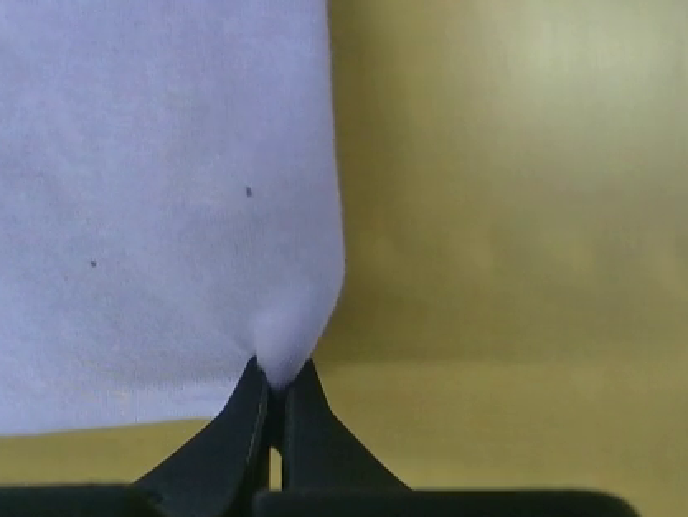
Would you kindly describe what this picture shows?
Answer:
A dark gripper is pinching the corner of a pale lavender-white cloth with two small dark specks, over a yellowish surface.
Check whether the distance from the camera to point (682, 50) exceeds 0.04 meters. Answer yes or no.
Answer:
Yes.
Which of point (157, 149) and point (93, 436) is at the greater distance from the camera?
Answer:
Point (93, 436).
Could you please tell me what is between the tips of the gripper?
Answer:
A corner of the pale fabric
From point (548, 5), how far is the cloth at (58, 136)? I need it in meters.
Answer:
0.088 meters.
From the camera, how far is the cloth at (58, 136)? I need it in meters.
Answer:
0.120 meters.
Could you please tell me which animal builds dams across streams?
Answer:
The beaver
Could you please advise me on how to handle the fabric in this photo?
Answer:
Pinch it gently near a corner and lift it slowly so it doesn't slip or snag.
